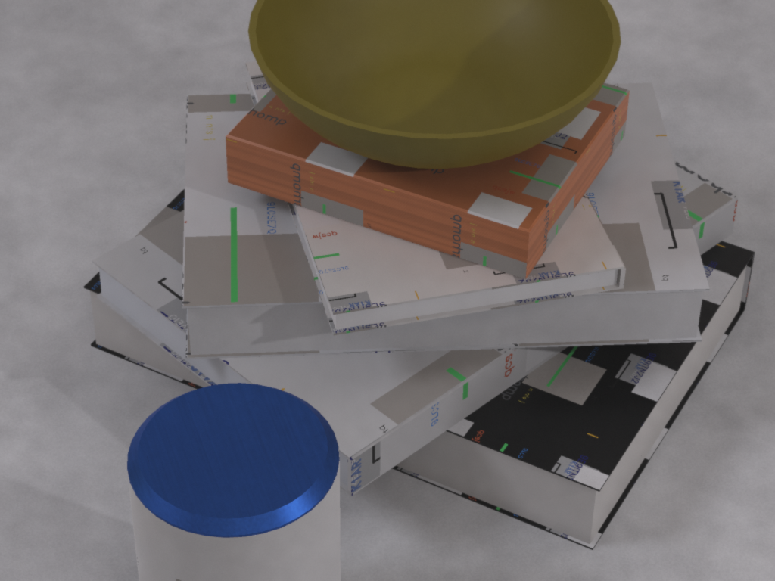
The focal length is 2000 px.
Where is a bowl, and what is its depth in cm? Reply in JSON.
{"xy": [435, 72], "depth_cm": 84.0}
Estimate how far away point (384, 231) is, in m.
0.804
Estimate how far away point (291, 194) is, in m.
0.815
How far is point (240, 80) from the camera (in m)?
1.053
